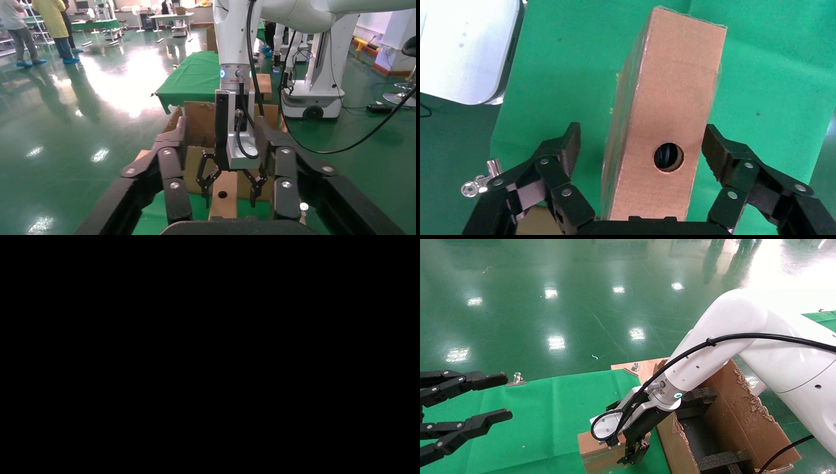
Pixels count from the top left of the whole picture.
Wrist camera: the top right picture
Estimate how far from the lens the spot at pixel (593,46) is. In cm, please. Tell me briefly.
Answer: Maybe 35.3 cm.
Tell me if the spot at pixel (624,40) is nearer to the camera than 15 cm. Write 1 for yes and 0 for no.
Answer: 0
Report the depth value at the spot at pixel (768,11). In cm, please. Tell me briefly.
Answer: I'd say 36.7 cm.
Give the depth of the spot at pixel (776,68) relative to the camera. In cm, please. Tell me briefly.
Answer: The depth is 37.1 cm.
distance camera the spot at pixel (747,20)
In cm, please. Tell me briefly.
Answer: 36.5 cm, roughly.
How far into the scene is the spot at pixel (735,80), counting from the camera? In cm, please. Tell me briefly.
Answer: It's roughly 36.9 cm from the lens.
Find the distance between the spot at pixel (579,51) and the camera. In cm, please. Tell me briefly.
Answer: Roughly 35.3 cm.
